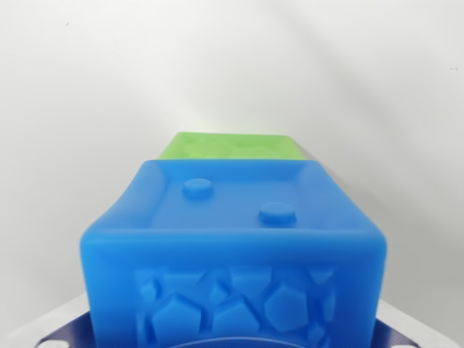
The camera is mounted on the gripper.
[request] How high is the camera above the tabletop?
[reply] 0.172 m
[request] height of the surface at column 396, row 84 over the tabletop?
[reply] 0.000 m
